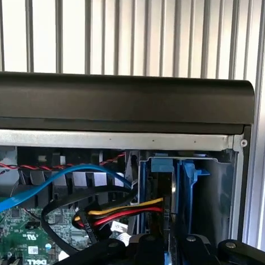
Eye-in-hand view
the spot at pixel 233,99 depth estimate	5.6 in
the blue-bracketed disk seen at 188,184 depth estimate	7.4 in
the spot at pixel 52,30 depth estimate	12.2 in
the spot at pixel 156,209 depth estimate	6.4 in
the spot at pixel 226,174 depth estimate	6.8 in
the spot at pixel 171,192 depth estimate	6.6 in
